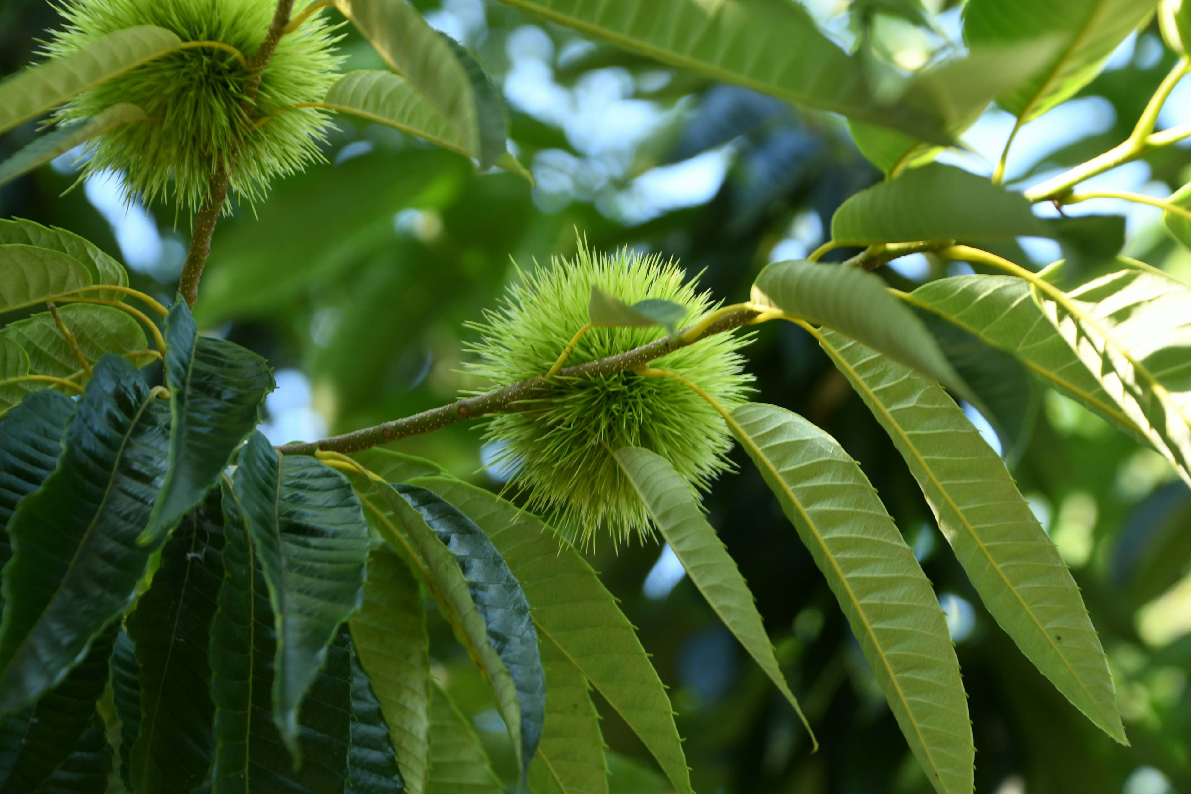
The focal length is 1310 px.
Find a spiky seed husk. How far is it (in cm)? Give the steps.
Location: (605, 401)
Opposite edges: (586, 247), (624, 539)
Size in the image = √((624 - 586)² + (539 - 247)²) = 294 px
True size ≈ 9.1 cm
Distance from the camera = focal length · true size / size in the image = 1310 · 9.1 / 294 = 40.5 cm
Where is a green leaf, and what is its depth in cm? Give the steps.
Location: (988, 528)
Opposite edges: (830, 331), (1127, 742)
Size in the image = √((1127 - 830)² + (742 - 331)²) = 507 px
True size ≈ 13.1 cm
Distance from the camera = focal length · true size / size in the image = 1310 · 13.1 / 507 = 33.8 cm
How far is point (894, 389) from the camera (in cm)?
34.2
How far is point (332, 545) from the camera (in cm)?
28.9
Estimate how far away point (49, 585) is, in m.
0.271
